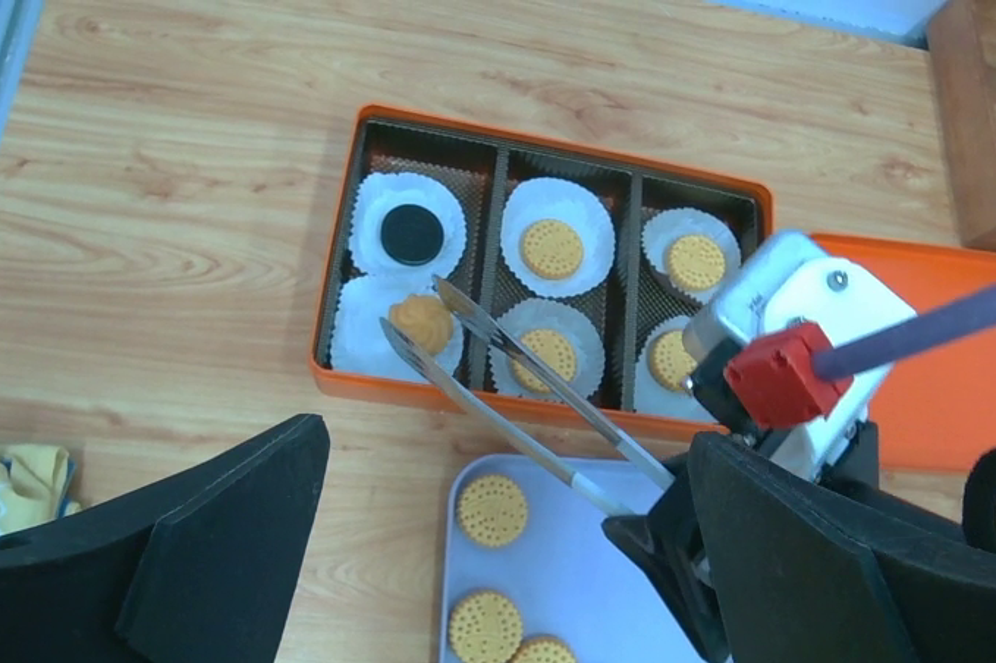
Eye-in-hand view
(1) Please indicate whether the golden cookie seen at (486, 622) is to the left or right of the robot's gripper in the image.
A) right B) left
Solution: B
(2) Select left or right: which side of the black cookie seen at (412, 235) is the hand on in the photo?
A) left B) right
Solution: B
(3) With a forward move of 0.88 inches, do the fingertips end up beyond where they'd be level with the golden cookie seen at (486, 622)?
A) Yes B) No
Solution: B
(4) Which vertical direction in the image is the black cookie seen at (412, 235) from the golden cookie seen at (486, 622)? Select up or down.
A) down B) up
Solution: B
